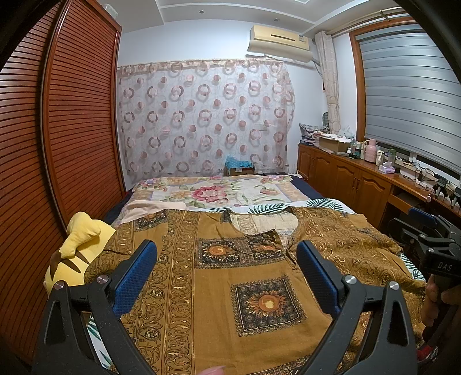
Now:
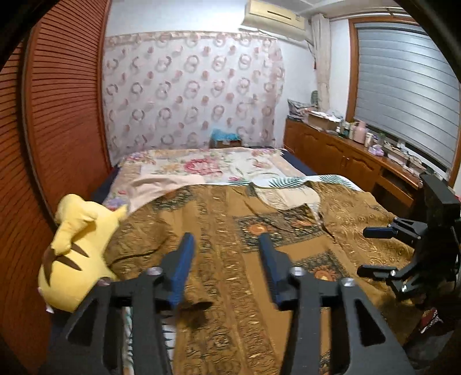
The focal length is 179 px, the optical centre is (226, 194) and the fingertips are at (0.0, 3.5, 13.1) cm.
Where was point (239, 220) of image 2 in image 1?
[204, 241]
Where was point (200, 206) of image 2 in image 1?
[169, 228]
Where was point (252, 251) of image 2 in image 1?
[204, 267]
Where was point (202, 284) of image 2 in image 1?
[152, 285]
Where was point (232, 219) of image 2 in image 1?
[197, 241]
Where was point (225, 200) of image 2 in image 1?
[196, 224]
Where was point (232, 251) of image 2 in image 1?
[185, 266]
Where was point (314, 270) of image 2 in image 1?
[261, 293]
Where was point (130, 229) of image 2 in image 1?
[112, 241]
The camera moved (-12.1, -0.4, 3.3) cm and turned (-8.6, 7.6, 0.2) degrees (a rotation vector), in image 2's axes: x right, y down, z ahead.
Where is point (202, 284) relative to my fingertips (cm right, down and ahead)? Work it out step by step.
Match in image 1: (152, 285)
Lens distortion: too large to triangulate
Depth by eye ≈ 21.3 cm
Right of the camera ≈ -3.0 cm
Down from the camera ≈ 11.8 cm
From the fingertips = (right, down, depth) - fingertips = (-3.0, 11.8, 21.3) - (0.0, 3.5, 13.1) = (-3.0, 8.3, 8.2) cm
Between the fingers? no
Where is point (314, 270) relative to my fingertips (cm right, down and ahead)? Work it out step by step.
Match in image 1: (261, 293)
Lens distortion: too large to triangulate
Depth by eye ≈ 24.3 cm
Right of the camera ≈ 14.2 cm
Down from the camera ≈ 12.1 cm
From the fingertips = (right, down, depth) - fingertips = (14.2, 12.1, 24.3) - (0.0, 3.5, 13.1) = (14.2, 8.6, 11.2) cm
Between the fingers? no
